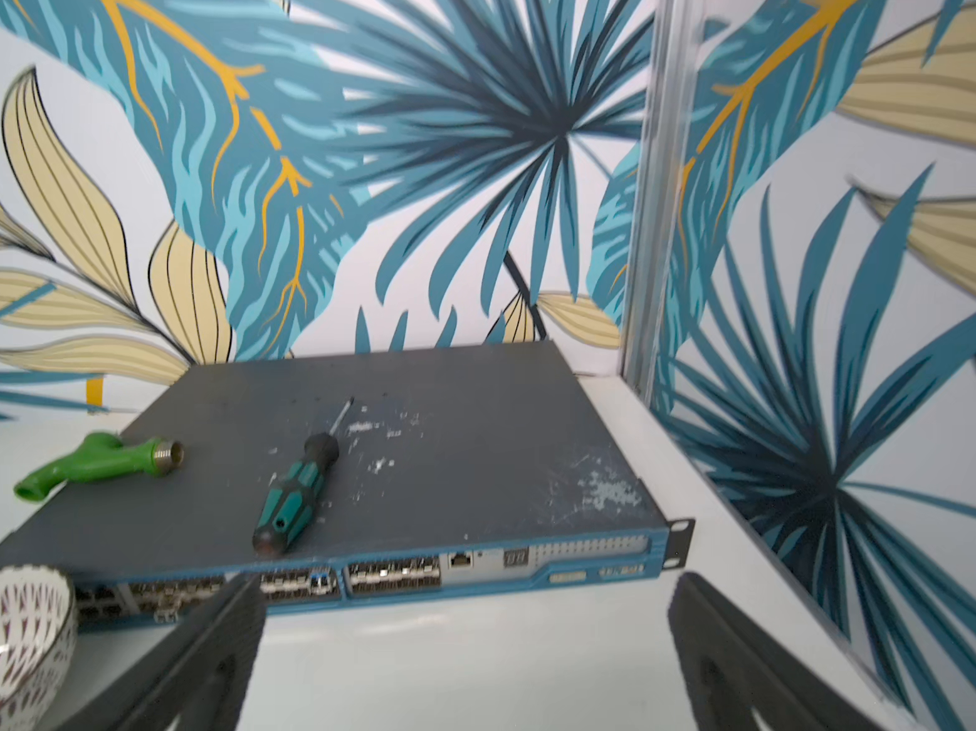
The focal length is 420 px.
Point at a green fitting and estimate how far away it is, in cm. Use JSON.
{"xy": [100, 459], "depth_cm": 32.5}
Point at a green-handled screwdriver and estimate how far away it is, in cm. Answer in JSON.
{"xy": [288, 511], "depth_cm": 26.2}
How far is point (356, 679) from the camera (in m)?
0.243
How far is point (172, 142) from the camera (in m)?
0.438
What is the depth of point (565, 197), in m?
0.492
